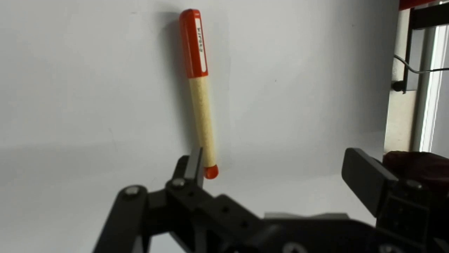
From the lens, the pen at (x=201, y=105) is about 19.9 centimetres away.
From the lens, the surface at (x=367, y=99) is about 26.0 centimetres away.
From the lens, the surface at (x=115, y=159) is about 19.7 centimetres away.
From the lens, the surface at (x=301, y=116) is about 24.0 centimetres away.
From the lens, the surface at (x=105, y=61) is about 18.4 centimetres away.
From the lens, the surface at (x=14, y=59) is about 16.7 centimetres away.
